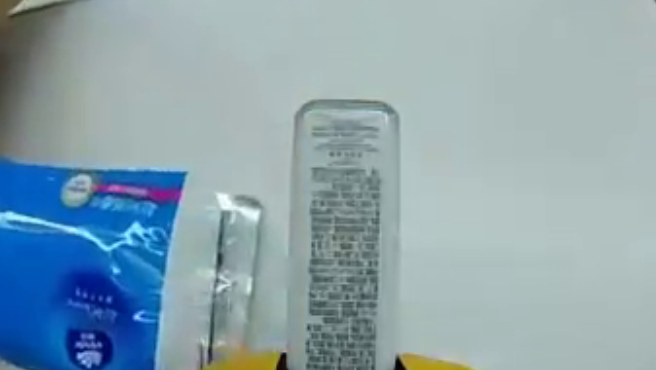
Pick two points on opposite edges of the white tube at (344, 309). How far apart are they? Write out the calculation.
Real span ≈ 2.6 cm
Edge pixels: (288, 308), (395, 311)
Span in the image = √((395 − 288)² + (311 − 308)²) = 107 px
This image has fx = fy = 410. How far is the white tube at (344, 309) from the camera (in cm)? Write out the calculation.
Distance = focal length × real span ÷ span in the image = 410 × 2.6 ÷ 107 = 10.0 cm
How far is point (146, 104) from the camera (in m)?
0.234
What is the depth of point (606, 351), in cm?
16.7
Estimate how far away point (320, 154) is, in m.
0.102
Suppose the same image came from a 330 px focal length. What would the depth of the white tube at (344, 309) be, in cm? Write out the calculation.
Distance = focal length × real span ÷ span in the image = 330 × 2.6 ÷ 107 = 8.0 cm
